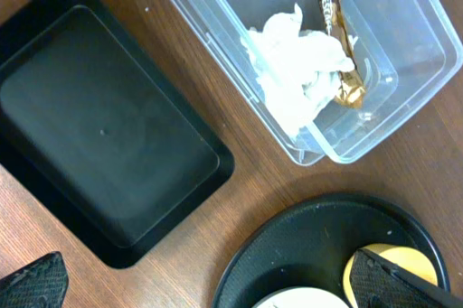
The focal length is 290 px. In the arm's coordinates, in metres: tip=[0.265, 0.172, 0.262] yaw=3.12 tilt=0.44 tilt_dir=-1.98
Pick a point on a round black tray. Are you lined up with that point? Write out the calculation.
Round black tray: at (296, 253)
Where the gripper would land: (172, 178)
Offset right in the picture ≈ 0.167 m
Offset up in the picture ≈ -0.103 m
Picture right, in the arm's axes = (cos(yaw), sin(yaw)) = (cos(3.12), sin(3.12)) = (-1.000, 0.022)
Picture up, in the arm's axes = (-sin(yaw), cos(yaw)) = (-0.022, -1.000)
Move = offset right × picture right + offset up × picture up = 0.167 × (-1.000, 0.022) + (-0.103) × (-0.022, -1.000) = (-0.165, 0.107) m
New position = tip + move = (0.265, 0.172) + (-0.165, 0.107) = (0.100, 0.279) m
Distance to move = √((-0.165)² + 0.107²) = 0.197 m
Lined up (within 0.02 m)? 0.197 ≥ 0.02, so no
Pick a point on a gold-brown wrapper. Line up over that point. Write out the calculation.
Gold-brown wrapper: at (352, 90)
Where the gripper would land: (172, 178)
Offset right in the picture ≈ 0.221 m
Offset up in the picture ≈ 0.112 m
Picture right, in the arm's axes = (cos(yaw), sin(yaw)) = (cos(3.12), sin(3.12)) = (-1.000, 0.022)
Picture up, in the arm's axes = (-sin(yaw), cos(yaw)) = (-0.022, -1.000)
Move = offset right × picture right + offset up × picture up = 0.221 × (-1.000, 0.022) + 0.112 × (-0.022, -1.000) = (-0.223, -0.107) m
New position = tip + move = (0.265, 0.172) + (-0.223, -0.107) = (0.042, 0.065) m
Distance to move = √((-0.223)² + (-0.107)²) = 0.247 m
Already lined up (within 0.02 m)? 0.247 ≥ 0.02, so no
